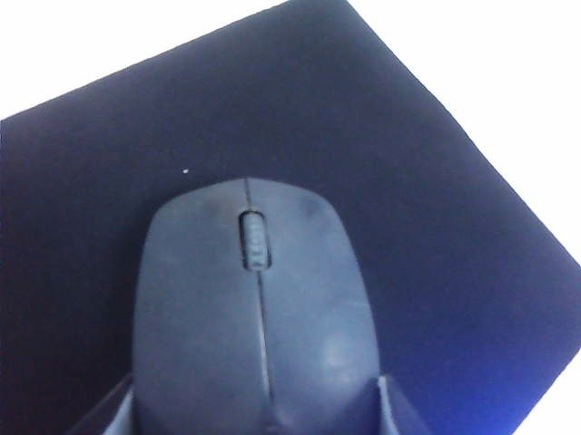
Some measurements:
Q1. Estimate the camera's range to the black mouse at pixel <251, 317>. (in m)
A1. 0.092

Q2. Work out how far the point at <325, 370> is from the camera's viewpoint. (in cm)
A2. 9.2

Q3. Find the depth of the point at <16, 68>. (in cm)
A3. 13.2

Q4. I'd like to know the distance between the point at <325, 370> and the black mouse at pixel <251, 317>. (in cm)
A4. 2.0

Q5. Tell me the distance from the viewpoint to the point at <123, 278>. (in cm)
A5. 11.8

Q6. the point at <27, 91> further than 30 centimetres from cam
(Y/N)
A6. N.

